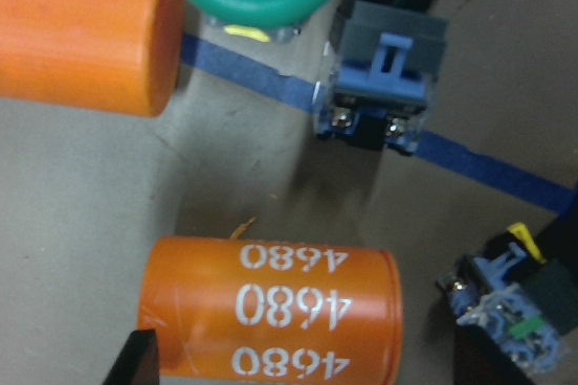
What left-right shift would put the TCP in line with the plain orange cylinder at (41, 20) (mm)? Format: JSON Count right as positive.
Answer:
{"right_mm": -70}
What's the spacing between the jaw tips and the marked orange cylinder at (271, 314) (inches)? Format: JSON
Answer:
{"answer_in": 1.0}
